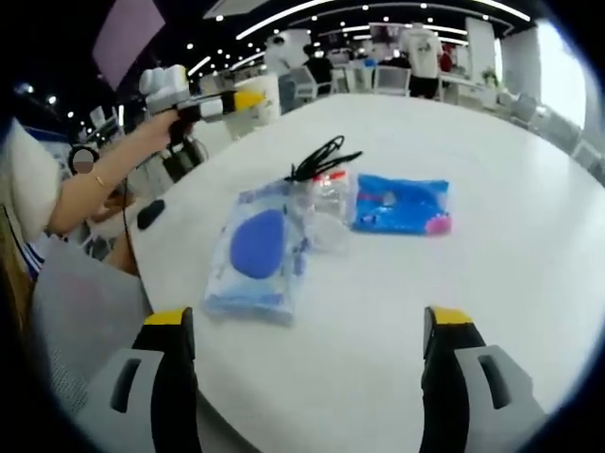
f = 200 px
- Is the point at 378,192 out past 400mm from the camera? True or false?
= False
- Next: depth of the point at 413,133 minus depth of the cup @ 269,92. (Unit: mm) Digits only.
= 161
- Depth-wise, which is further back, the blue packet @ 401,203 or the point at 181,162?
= point at 181,162
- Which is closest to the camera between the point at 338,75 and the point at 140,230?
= point at 140,230
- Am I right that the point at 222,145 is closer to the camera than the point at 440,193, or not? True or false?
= False
